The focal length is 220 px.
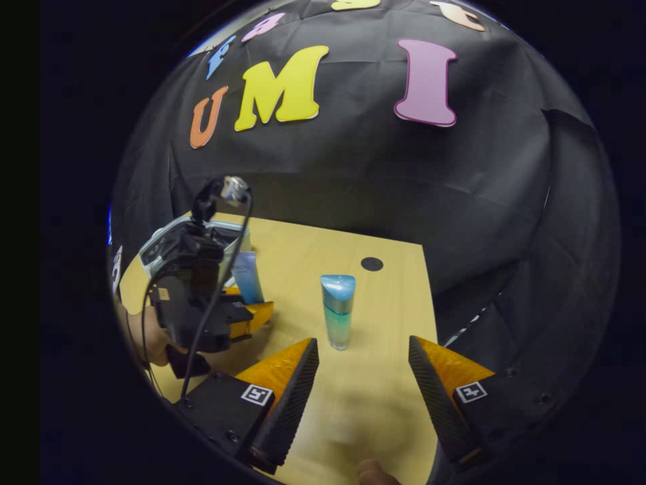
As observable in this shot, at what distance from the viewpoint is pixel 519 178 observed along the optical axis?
0.442m

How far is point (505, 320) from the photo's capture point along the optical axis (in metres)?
0.577

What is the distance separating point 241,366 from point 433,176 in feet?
2.199

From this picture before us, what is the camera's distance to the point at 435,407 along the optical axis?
0.064 meters

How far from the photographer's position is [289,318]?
398 mm

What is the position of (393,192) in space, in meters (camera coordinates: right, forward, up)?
(0.197, 0.600, 0.166)

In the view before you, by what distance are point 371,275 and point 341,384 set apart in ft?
0.995

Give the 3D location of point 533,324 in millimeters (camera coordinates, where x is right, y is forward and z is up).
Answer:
(674, 421, -289)

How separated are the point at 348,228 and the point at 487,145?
0.528m

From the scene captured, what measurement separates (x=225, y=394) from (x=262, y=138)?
0.746 m

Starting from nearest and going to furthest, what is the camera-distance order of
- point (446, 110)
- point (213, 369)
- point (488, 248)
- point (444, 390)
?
point (444, 390)
point (213, 369)
point (446, 110)
point (488, 248)

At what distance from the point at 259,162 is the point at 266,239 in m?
0.295

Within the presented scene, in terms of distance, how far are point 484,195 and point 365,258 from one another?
0.422 meters

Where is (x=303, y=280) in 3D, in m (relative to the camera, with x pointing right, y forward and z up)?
(-0.045, 0.500, -0.097)

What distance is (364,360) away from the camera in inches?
12.22

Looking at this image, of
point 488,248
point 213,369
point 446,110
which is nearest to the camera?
point 213,369

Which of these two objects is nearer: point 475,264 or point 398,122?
point 398,122

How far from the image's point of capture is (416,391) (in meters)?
0.243

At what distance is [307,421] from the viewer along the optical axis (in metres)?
0.210

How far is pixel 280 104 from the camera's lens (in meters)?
0.543

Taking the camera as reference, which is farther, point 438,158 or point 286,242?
point 286,242

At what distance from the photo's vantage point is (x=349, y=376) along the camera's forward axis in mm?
284
